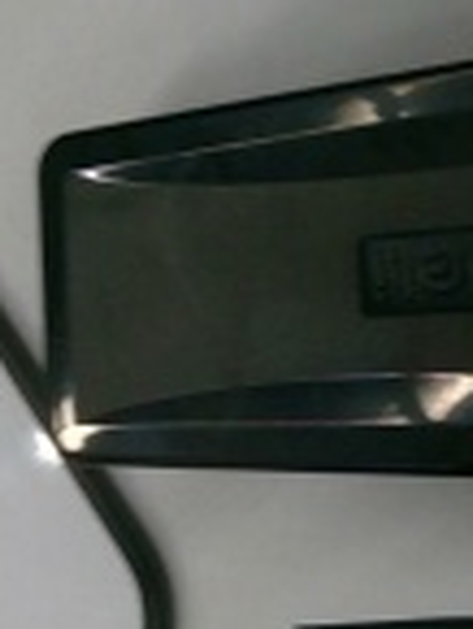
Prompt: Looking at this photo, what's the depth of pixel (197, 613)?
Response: 15.6 cm

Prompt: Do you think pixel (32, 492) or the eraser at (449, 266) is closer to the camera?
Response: The eraser at (449, 266)

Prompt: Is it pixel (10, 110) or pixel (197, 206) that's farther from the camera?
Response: Pixel (10, 110)

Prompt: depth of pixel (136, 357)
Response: 13.1 cm

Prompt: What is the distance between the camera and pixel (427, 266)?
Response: 11.1 cm

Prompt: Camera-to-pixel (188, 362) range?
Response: 12.7 cm

